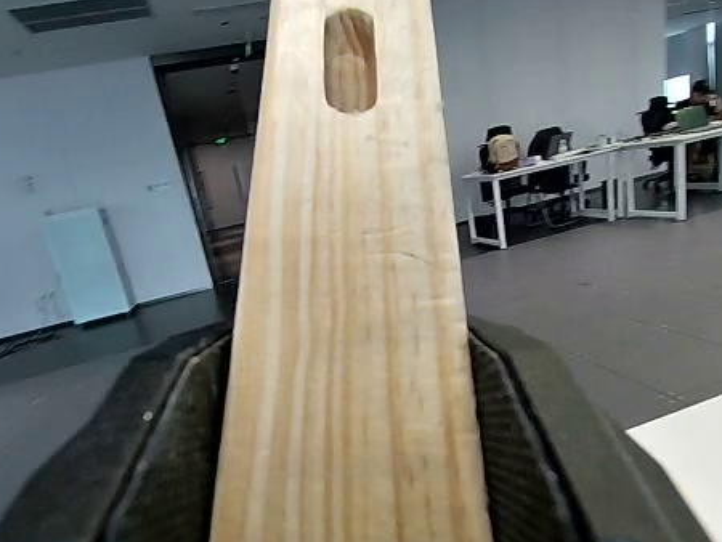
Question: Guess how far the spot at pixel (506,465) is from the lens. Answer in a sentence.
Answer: The range from the camera to the spot at pixel (506,465) is 6.2 cm.

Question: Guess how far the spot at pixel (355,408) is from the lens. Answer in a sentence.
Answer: The range from the camera to the spot at pixel (355,408) is 7.2 cm.

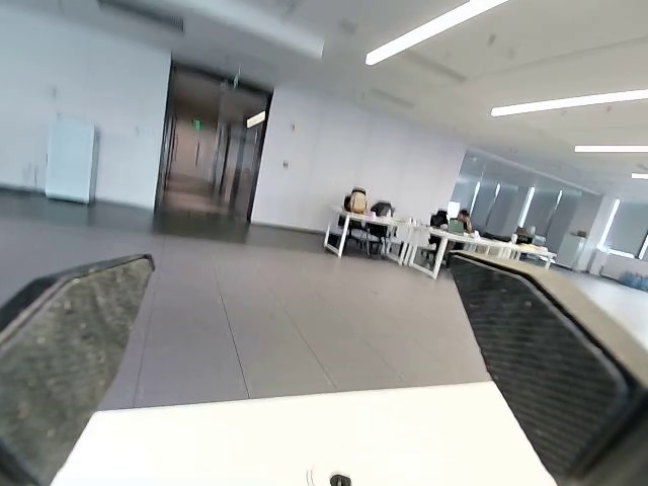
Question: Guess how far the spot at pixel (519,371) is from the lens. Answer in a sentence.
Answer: The range from the camera to the spot at pixel (519,371) is 6.5 cm.

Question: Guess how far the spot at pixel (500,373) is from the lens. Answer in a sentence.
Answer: The range from the camera to the spot at pixel (500,373) is 7.2 cm.

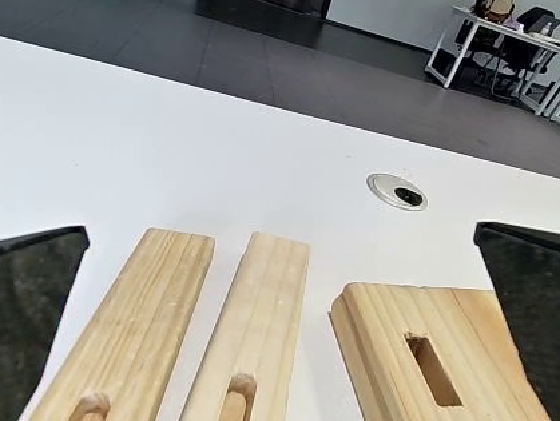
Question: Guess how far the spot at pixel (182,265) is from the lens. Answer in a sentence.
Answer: The range from the camera to the spot at pixel (182,265) is 21.0 cm.

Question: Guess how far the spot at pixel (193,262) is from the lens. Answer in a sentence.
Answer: The range from the camera to the spot at pixel (193,262) is 21.4 cm.

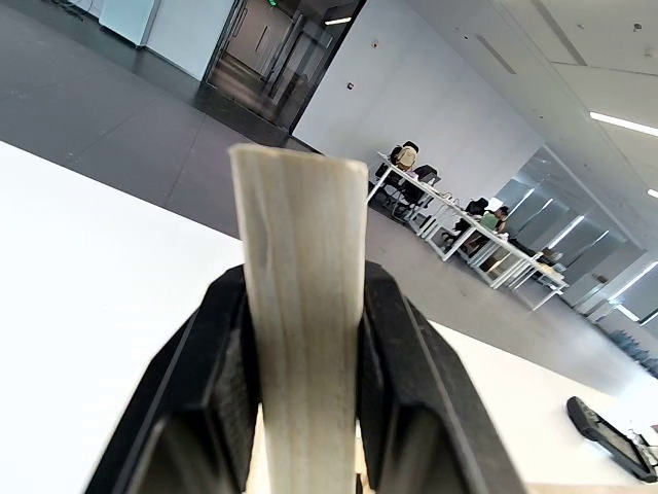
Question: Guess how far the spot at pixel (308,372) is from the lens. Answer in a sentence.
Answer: The range from the camera to the spot at pixel (308,372) is 7.1 cm.

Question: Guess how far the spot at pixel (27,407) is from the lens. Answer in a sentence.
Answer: The range from the camera to the spot at pixel (27,407) is 18.9 cm.

